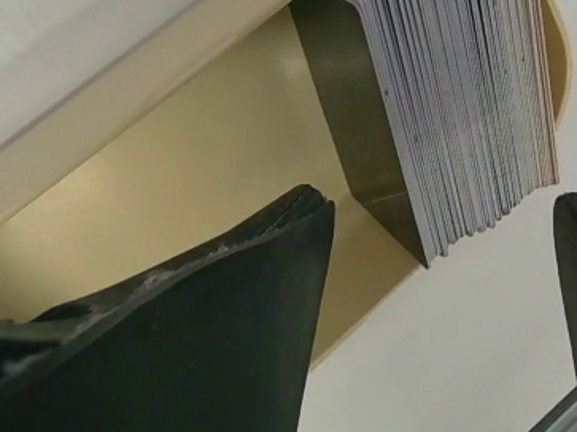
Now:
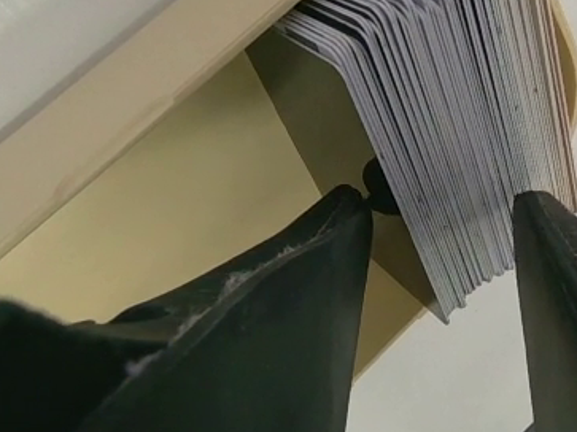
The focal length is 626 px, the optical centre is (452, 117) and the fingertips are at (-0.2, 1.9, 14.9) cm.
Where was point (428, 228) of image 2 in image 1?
[420, 169]
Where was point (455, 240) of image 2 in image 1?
[443, 186]
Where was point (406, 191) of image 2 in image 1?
[403, 128]
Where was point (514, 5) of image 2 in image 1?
out of view
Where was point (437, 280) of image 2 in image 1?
[424, 225]
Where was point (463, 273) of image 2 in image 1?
[448, 222]
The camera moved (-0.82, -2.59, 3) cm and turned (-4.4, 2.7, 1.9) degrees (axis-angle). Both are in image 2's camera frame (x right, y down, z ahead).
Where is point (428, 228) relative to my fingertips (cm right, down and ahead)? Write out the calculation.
Same point in image 1: (420, 169)
Lens distortion: small
With the camera's turn undone = (420, 169) rotated by (4.4, -2.7, -1.9) degrees = (391, 122)
Shift in y = 122 − 228 = -106 px
Pixels from centre = 122 − 117 = 5 px
Depth = (focal length × move down − pixels from centre × move ahead) ÷ shift = (626 × (-2.59) − 5 × 3) ÷ (-106) = (-1621.34 − 15) ÷ (-106) = -1636.34 ÷ (-106) = 15.4 cm
Right of the camera = (x − centre x) × depth ÷ focal length = (428 − 452) × 15.4 ÷ 626 = -0.6 cm
Down from the camera = (y − centre y) × depth ÷ focal length = (228 − 117) × 15.4 ÷ 626 = 2.7 cm
From the fingertips = (right, down, depth) − fingertips = (-0.6, 2.7, 15.4) − (-0.2, 1.9, 14.9) = (-0.4, 0.8, 0.5) cm
Between the fingers? maybe
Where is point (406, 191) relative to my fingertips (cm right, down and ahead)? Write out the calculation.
Same point in image 1: (403, 128)
Lens distortion: small
With the camera's turn undone = (403, 128) rotated by (4.4, -2.7, -1.9) degrees = (373, 82)
Shift in y = 82 − 191 = -109 px
Pixels from centre = 82 − 117 = -35 px
Depth = (focal length × move down − pixels from centre × move ahead) ÷ shift = (626 × (-2.59) − (-35) × 3) ÷ (-109) = (-1621.34 − (-105)) ÷ (-109) = -1516.34 ÷ (-109) = 13.9 cm
Right of the camera = (x − centre x) × depth ÷ focal length = (406 − 452) × 13.9 ÷ 626 = -1.0 cm
Down from the camera = (y − centre y) × depth ÷ focal length = (191 − 117) × 13.9 ÷ 626 = 1.6 cm
From the fingertips = (right, down, depth) − fingertips = (-1.0, 1.6, 13.9) − (-0.2, 1.9, 14.9) = (-0.8, -0.3, -1.0) cm
Between the fingers? yes
